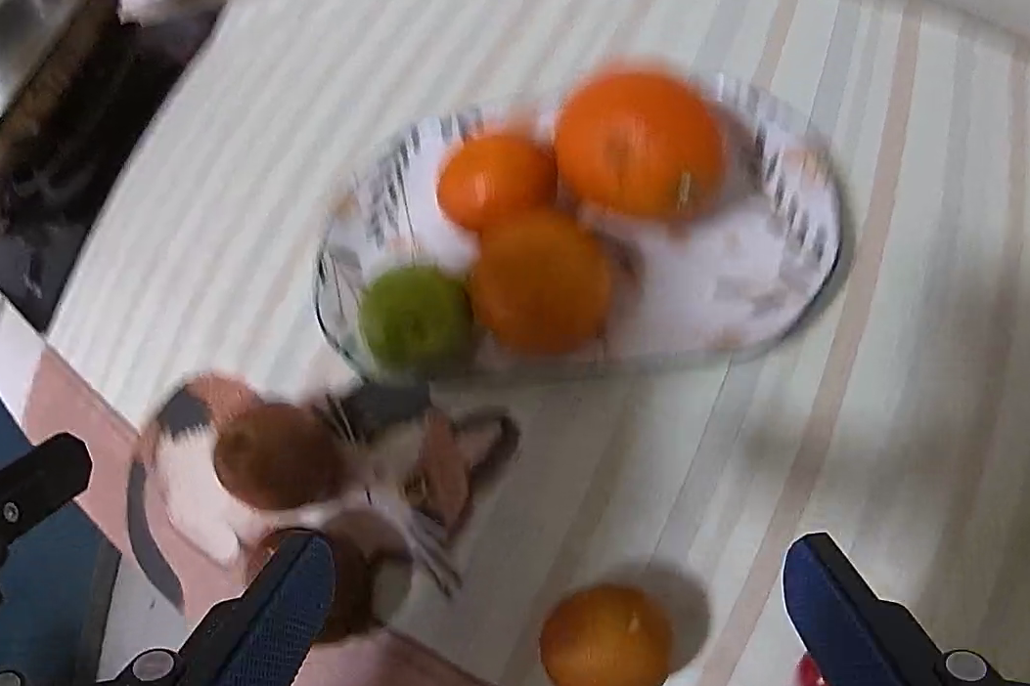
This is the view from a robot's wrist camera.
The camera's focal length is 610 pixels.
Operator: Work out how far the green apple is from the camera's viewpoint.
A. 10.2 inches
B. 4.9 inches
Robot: A
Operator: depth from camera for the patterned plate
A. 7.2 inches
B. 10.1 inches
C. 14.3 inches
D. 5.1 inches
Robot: B
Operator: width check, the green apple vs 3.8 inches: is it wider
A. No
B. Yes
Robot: A
